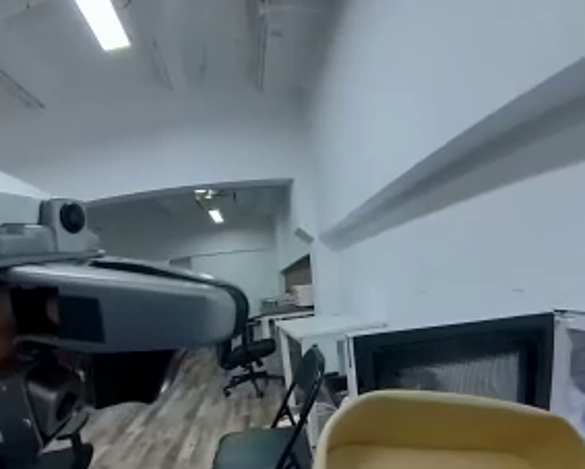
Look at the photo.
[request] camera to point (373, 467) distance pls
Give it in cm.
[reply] roughly 11.2 centimeters
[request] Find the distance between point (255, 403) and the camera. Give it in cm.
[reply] roughly 255.3 centimeters
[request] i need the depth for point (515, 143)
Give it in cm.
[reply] roughly 91.8 centimeters
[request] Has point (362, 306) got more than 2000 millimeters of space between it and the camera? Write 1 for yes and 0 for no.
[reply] 1
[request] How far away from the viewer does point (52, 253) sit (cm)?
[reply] roughly 15.6 centimeters
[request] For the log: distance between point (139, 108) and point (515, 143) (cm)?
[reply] roughly 351.4 centimeters
